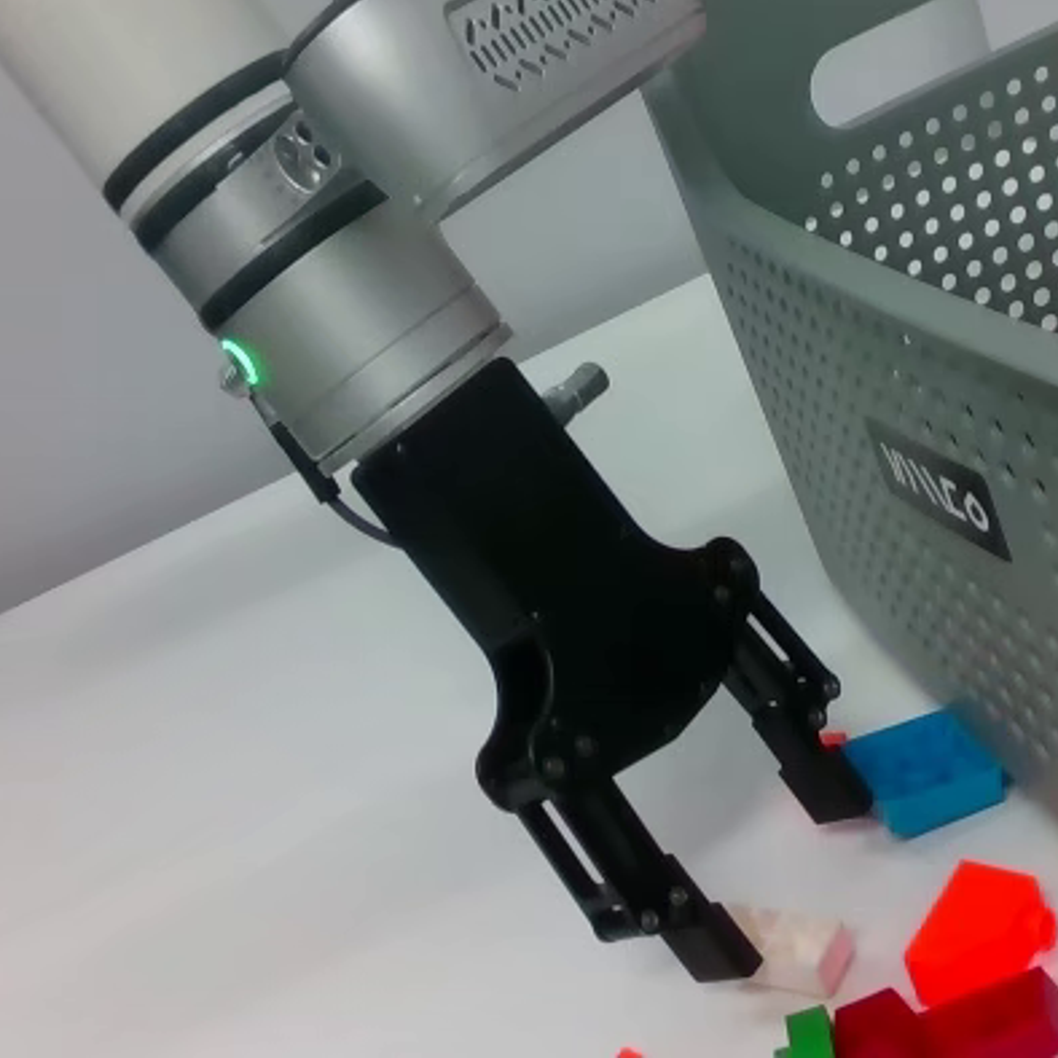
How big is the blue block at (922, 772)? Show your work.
True size ≈ 2.8 cm
Edges: (873, 792), (980, 749)
Apparent size = √((980 − 873)² + (792 − 749)²) = 115 px
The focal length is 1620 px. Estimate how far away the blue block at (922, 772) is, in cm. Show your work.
Distance from the camera = focal length × true size / apparent size = 1620 × 2.8 / 115 = 39.4 cm
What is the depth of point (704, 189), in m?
0.394
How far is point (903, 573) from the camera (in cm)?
40.0
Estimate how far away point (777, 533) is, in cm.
54.8
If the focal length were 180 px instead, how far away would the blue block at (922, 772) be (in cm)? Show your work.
Distance from the camera = focal length × true size / apparent size = 180 × 2.8 / 115 = 4.4 cm
